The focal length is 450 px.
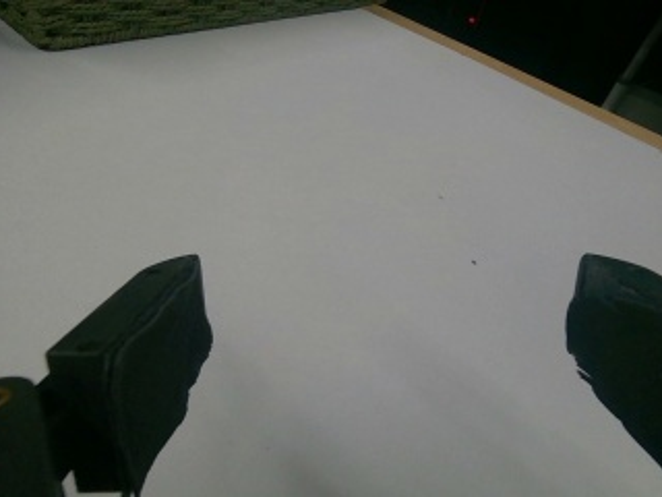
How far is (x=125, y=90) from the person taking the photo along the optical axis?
28.0cm

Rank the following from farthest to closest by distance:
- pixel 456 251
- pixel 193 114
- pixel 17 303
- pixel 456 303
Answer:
1. pixel 193 114
2. pixel 456 251
3. pixel 456 303
4. pixel 17 303

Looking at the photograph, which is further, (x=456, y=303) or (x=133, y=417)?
(x=456, y=303)

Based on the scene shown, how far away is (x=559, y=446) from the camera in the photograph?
15.9 cm

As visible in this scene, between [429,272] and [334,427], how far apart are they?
9.0 cm

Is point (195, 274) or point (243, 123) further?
point (243, 123)

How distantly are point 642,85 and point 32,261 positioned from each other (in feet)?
5.898

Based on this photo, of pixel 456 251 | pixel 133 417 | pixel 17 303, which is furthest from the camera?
pixel 456 251

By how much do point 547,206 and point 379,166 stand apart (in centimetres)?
10.6

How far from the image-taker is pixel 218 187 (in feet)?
0.752

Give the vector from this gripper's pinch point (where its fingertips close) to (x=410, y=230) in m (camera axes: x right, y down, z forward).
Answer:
(0.028, -0.015, 0.119)

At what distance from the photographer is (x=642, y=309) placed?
0.070 m

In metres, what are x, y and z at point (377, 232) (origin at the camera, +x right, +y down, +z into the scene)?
(0.024, -0.008, 0.225)

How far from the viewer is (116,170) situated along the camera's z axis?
225 mm

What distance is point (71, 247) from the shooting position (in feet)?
0.609

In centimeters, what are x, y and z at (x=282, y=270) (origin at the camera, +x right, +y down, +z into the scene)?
(-2.1, 0.9, 19.6)

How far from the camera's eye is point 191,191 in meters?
0.223

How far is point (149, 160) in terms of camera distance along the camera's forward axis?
0.235m

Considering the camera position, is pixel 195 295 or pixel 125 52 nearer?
pixel 195 295

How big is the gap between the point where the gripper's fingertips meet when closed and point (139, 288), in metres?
0.056

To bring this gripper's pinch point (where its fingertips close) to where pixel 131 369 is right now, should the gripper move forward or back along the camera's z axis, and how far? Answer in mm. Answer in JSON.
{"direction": "back", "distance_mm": 47}

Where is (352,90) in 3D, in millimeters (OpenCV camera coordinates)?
(17, -120, 339)

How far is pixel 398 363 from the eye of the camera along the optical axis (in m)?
0.172

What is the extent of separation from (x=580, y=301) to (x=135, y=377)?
8.0 centimetres

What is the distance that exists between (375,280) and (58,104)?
0.672 feet

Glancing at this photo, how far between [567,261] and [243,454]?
190mm

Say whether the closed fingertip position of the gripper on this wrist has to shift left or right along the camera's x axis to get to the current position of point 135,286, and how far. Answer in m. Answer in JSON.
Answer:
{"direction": "left", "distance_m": 0.047}
